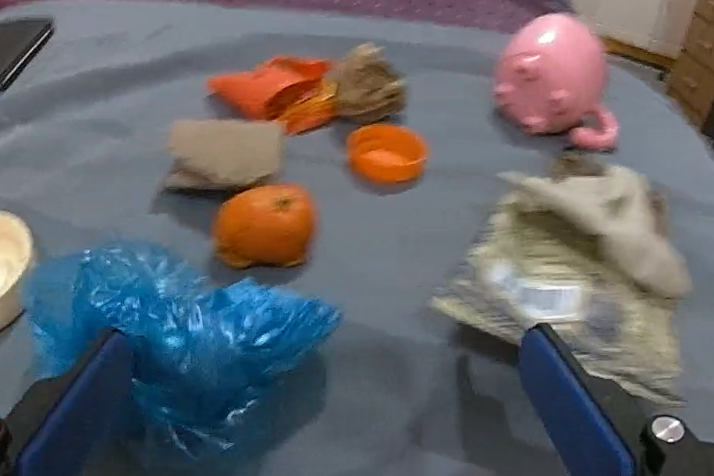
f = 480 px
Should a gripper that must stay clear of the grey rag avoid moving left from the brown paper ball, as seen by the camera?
no
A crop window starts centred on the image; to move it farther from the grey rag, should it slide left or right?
left
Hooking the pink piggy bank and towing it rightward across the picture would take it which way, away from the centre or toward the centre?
away from the centre
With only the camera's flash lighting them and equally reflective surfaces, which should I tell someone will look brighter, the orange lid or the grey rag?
the grey rag
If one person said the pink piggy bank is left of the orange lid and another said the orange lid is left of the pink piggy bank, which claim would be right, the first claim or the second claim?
the second claim
